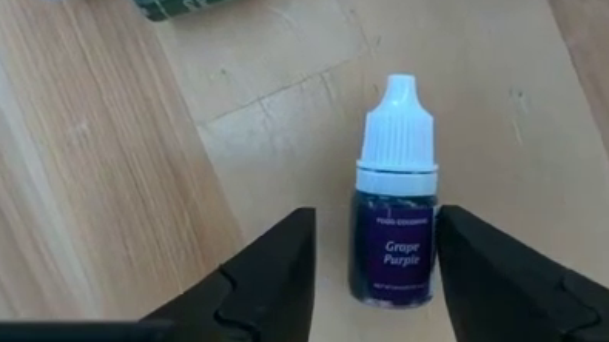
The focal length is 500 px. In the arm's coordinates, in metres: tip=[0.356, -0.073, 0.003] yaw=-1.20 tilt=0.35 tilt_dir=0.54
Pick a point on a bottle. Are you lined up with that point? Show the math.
Bottle: pixel (395, 199)
Where the gripper would land: (381, 231)
Error right in the image: about 0.003 m
Error up in the image: about 0.007 m
Image right, in the arm's axes = (cos(yaw), sin(yaw)) = (cos(-1.20), sin(-1.20)) = (0.362, -0.932)
Image up, in the arm's axes = (-sin(yaw), cos(yaw)) = (0.932, 0.362)
Move = error right * image right + error up * image up = 0.003 * (0.362, -0.932) + 0.007 * (0.932, 0.362) = (0.008, 0.000) m
New position = tip + move = (0.356, -0.073) + (0.008, 0.000) = (0.364, -0.073) m
Distance to move = sqrt(0.008^2 + 0.000^2) = 0.008 m
Lined up (within 0.02 m)? 0.008 < 0.02, so yes
